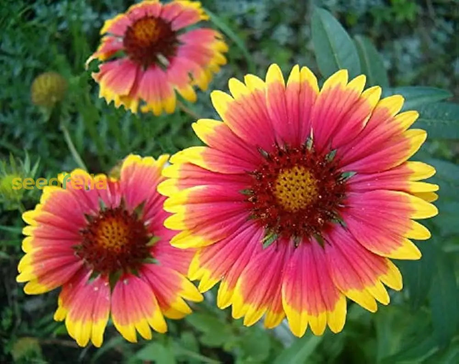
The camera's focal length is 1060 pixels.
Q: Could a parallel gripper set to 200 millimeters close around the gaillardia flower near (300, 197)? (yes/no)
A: Yes
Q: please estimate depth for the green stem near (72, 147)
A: 386 millimeters
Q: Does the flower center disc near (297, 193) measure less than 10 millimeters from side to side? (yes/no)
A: No
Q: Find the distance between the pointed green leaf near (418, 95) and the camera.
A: 319 millimeters
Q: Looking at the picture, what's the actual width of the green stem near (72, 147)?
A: 2 millimeters
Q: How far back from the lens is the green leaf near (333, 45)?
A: 334 millimeters
